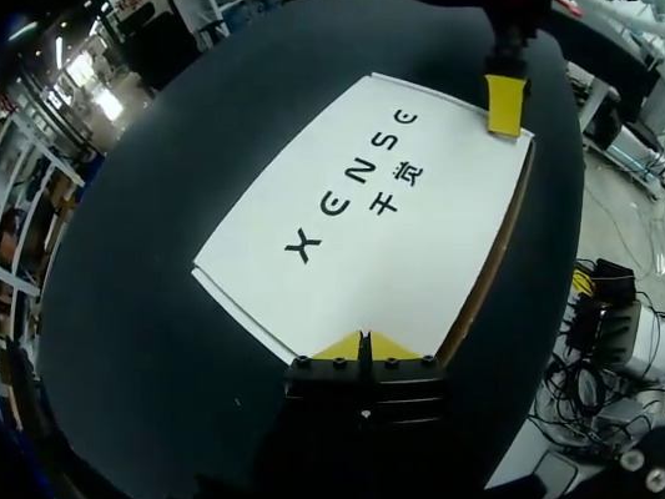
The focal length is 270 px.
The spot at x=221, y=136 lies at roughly two hundred fifty-six millimetres from the camera.
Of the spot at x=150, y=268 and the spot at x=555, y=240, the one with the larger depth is the spot at x=150, y=268.
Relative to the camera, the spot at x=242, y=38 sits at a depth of three hundred ninety-eight millimetres.
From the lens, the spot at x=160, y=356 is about one hundred seventy-seven millimetres away.
